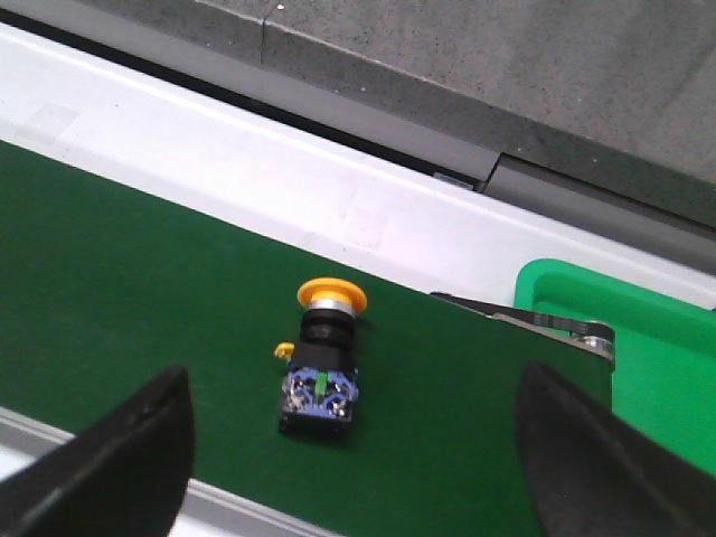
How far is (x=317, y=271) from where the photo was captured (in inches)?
13.20

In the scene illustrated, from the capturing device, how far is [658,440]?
0.073 metres

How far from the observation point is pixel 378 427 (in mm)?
284

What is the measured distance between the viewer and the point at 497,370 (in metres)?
0.318

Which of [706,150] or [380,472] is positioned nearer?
[380,472]

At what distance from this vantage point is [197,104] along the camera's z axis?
0.502 meters

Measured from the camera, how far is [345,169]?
0.493 meters

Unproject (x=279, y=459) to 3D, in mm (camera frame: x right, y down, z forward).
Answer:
(-36, 98, 266)

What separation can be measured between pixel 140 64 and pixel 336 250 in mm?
264

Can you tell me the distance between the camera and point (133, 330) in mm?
290

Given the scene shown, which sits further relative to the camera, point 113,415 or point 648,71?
point 648,71

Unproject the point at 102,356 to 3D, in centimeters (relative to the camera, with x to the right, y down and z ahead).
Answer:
(-12.6, 5.1, 27.9)

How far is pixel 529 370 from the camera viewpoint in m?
0.115

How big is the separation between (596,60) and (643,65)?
0.170 feet

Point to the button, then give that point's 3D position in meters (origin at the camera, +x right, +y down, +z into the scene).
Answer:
(322, 358), at (-0.016, 0.051, 0.273)

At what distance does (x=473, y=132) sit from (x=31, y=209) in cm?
32.7

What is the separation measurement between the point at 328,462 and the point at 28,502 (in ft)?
0.687

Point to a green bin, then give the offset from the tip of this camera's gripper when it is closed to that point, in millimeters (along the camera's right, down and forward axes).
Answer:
[625,347], offset (207, 39, 313)

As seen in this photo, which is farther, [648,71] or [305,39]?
[648,71]
